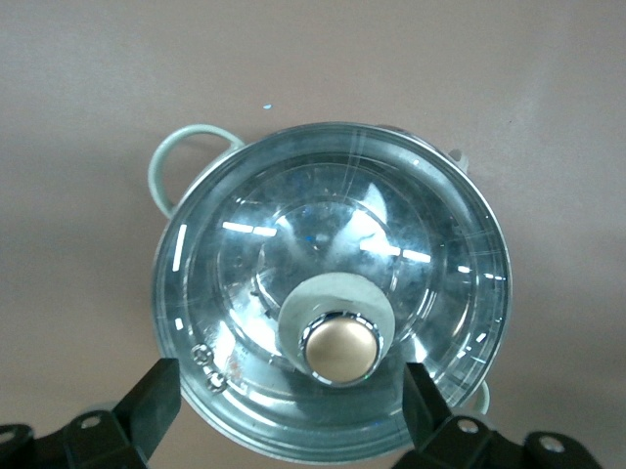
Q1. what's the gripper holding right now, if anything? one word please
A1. nothing

Q2. Estimate the distance between the camera and the surface at (36, 32). Write numbers in words.
A2. Thirty-four centimetres

Q3. Please verify whether the lens is less than 10 centimetres from the knob at (341, 348). (yes/no)
A3. No

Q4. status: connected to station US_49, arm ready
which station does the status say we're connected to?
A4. station US_49

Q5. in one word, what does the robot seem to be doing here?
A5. reaching

Q6. how far away is the surface at (37, 185) from the camera in this shot
Write numbers in words.
A6. Thirty-six centimetres

Q7. Is the separation between the surface at (23, 347) and the camera under 20 centimetres? (yes/no)
A7. No

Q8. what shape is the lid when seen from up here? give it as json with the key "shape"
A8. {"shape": "round"}

